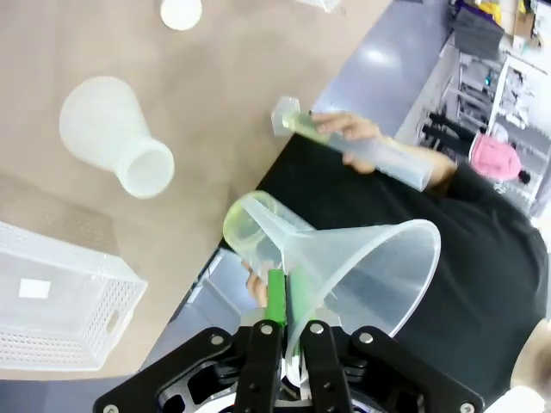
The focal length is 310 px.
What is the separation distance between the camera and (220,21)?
372 mm

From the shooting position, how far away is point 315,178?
2.036 feet

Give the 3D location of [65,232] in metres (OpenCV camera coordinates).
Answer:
(-0.294, 0.029, 0.362)

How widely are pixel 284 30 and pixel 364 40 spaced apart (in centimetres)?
194.4

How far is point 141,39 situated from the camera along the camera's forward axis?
0.31m

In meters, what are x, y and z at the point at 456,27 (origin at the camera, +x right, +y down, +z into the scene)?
(2.006, -2.073, 2.652)

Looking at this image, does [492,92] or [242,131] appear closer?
[242,131]

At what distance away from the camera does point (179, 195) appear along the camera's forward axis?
48.9 cm

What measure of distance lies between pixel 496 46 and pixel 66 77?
3.62 meters

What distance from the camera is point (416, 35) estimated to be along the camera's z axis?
2555 mm

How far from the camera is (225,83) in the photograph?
1.438ft

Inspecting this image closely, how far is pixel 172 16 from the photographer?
314 millimetres

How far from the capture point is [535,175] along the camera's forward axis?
11.856ft

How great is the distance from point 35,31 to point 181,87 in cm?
21.5

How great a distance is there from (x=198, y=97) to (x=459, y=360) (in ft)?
1.93

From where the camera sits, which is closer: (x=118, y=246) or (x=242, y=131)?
(x=118, y=246)

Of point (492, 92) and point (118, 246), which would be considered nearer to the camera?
point (118, 246)

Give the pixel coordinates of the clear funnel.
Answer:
(362, 267)
